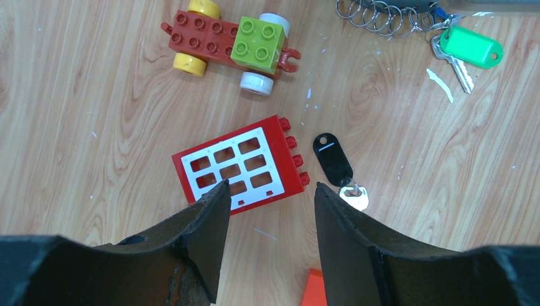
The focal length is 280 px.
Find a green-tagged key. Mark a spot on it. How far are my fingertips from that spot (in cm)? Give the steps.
Where the fingertips would meet: pixel (272, 188), depth ~ 14.9 cm
Green-tagged key: pixel (465, 44), depth ~ 21.5 cm
Forward = object depth - fingertip depth = 21.5 - 14.9 = 6.6 cm
Right of the fingertips ~ 15.2 cm
Down from the fingertips ~ -10.5 cm
Distance = sqrt(forward**2 + right**2 + down**2) = sqrt(6.6**2 + 15.2**2 + (-10.5)**2) = 19.6 cm
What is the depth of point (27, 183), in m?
0.296
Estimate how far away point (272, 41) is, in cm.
19.8
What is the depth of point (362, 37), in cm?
23.2
